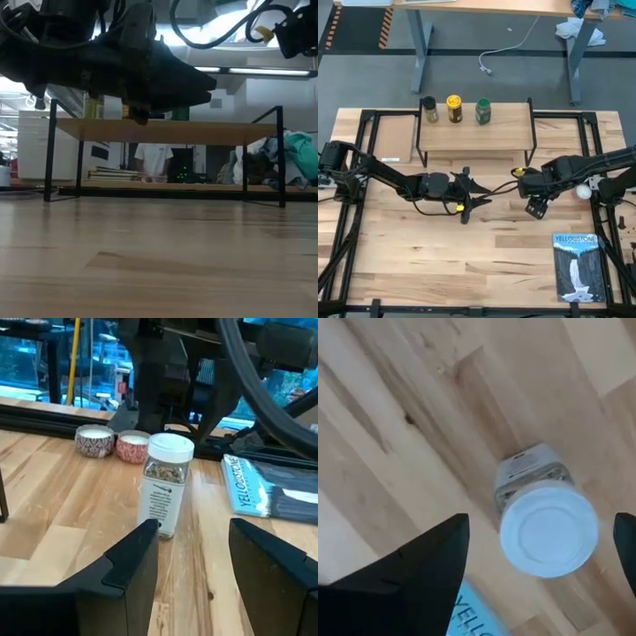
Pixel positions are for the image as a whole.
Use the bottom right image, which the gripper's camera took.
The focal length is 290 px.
Would you say the white lid at (547, 528) is less than 3 centimetres from the gripper's fingertips? (Y/N)
=> Y.
